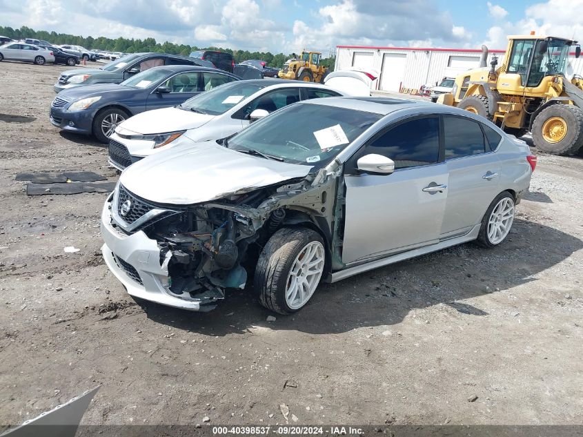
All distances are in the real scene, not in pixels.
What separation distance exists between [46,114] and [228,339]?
460 inches

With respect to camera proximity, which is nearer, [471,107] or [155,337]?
[155,337]

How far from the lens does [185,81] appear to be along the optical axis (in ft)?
32.7

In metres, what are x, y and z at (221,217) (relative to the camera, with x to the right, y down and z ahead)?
(-0.54, -0.01, 3.67)

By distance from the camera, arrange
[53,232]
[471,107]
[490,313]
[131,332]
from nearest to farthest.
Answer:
[131,332]
[490,313]
[53,232]
[471,107]

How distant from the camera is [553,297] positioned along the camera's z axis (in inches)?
188

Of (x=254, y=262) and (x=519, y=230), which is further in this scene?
(x=519, y=230)

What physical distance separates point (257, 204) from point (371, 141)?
126 cm

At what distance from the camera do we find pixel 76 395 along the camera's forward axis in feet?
9.30

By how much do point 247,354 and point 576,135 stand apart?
41.5 feet

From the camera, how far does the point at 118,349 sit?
332cm

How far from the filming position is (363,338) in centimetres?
372

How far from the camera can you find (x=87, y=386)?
115 inches

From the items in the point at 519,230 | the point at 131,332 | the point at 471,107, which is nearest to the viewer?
the point at 131,332

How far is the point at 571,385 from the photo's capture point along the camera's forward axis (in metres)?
3.39

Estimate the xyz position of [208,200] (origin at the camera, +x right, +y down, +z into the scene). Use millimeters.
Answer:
(-616, -132, 3480)

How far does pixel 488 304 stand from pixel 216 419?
291cm

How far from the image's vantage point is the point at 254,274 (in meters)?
3.75

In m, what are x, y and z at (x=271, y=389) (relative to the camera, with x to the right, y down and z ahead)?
(-0.13, 1.11, 3.06)

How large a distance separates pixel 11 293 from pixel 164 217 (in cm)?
156

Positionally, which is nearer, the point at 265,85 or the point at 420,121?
the point at 420,121

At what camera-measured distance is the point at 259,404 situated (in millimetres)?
2922

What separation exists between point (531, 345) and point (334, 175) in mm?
2139
